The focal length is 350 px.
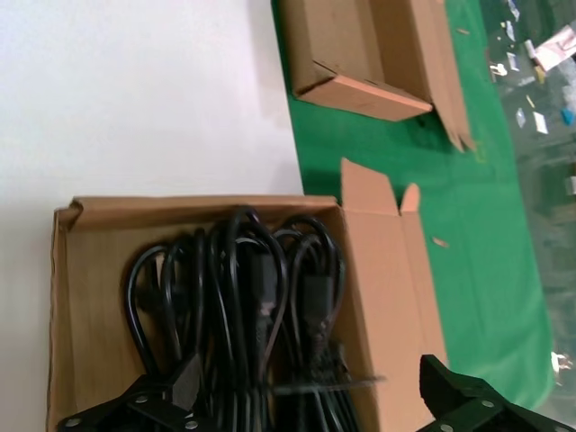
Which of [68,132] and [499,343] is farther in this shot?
[499,343]

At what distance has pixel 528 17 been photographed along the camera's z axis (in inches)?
137.63

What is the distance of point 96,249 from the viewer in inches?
8.26

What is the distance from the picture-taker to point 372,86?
344 millimetres

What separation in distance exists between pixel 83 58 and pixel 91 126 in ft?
0.152

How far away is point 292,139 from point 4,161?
0.216 metres

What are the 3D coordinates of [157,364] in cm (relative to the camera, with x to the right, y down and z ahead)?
(-8.1, 9.0, 21.5)

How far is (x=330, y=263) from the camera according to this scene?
9.93 inches

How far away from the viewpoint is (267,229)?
221mm

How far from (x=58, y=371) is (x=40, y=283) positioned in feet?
0.194

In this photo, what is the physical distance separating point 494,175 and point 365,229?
44.8cm

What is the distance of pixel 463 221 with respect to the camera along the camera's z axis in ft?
1.750

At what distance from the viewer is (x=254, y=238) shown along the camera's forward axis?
221mm

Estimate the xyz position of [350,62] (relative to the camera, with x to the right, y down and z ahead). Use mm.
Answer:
(74, -190, 428)

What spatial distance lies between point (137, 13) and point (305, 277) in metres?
0.228

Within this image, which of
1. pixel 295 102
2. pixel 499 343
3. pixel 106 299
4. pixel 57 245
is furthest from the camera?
pixel 499 343

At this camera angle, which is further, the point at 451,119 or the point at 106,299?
the point at 451,119

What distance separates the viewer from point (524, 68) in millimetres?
3178

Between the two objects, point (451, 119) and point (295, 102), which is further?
point (451, 119)

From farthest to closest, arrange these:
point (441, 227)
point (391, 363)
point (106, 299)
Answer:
1. point (441, 227)
2. point (391, 363)
3. point (106, 299)

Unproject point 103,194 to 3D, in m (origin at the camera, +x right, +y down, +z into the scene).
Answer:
(-0.117, -0.015, 0.220)

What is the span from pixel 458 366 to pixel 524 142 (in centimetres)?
309.2

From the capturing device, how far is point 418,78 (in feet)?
1.434
